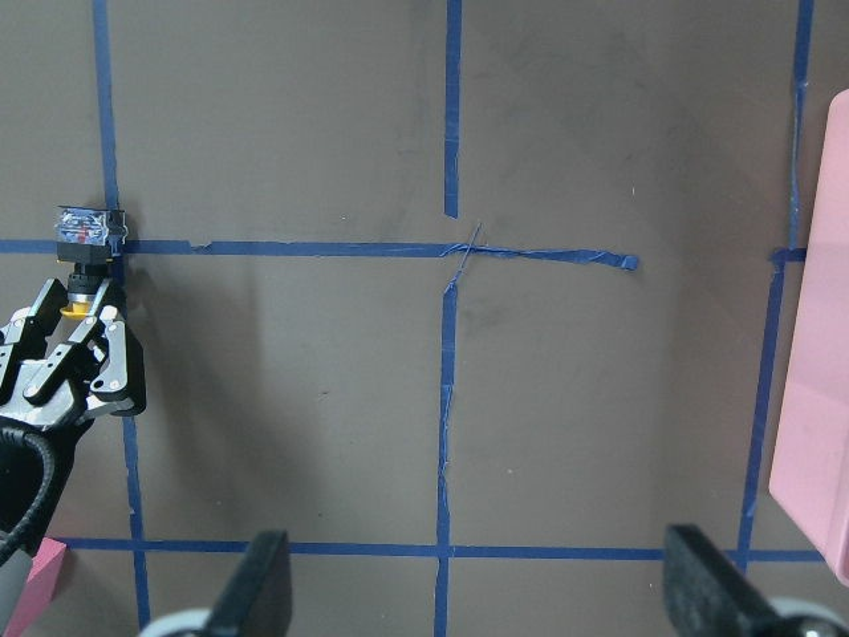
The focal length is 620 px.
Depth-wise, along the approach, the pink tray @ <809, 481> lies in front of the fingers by 248 mm.
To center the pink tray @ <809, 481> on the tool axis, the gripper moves 243 mm to the right and 76 mm down.
